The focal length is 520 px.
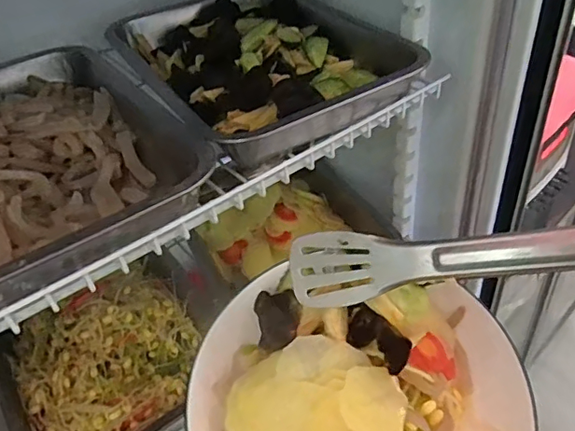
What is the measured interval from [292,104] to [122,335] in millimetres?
306

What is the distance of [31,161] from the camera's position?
0.421 meters

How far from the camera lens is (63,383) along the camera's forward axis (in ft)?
1.693

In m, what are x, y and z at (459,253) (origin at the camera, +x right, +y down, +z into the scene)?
(0.090, 0.020, 0.268)

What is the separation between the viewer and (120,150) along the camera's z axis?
43.2 centimetres

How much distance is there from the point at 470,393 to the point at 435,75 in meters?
0.300

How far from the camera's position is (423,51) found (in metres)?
0.433

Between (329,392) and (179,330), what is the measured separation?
1.029 ft

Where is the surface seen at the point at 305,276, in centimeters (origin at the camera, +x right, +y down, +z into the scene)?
(1.1, 3.6, 31.3)

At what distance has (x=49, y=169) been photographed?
0.428 meters

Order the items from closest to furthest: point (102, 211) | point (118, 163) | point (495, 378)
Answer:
point (495, 378) → point (102, 211) → point (118, 163)

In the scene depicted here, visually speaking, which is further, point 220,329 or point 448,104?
point 448,104

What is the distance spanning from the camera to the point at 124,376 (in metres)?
0.539

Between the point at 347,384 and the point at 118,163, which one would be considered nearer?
the point at 347,384

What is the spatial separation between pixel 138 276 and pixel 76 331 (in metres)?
0.093

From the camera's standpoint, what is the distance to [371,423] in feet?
0.921

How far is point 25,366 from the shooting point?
0.532 meters

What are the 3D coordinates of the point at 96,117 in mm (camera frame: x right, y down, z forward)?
(-163, -85, 452)

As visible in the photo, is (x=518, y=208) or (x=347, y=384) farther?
(x=518, y=208)

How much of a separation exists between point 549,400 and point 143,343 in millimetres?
1324

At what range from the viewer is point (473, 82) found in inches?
18.83

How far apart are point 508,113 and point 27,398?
0.524 metres

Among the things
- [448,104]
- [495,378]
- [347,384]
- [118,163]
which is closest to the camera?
[347,384]
